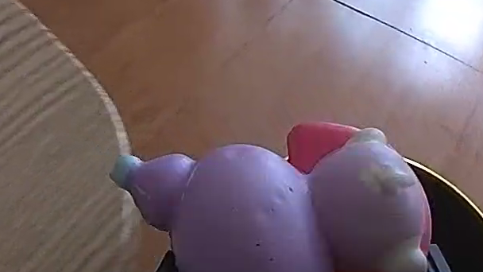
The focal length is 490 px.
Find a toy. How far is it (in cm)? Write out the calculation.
Location: (261, 232)
Opposite edges: (178, 271), (426, 207)
Apparent size = √((426 − 178)² + (271 − 207)²) = 256 px
True size ≈ 5.3 cm
Distance = focal length × true size / apparent size = 490 × 5.3 / 256 = 10.1 cm
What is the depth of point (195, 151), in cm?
68.0
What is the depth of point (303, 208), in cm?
9.8
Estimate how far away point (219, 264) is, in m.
0.09
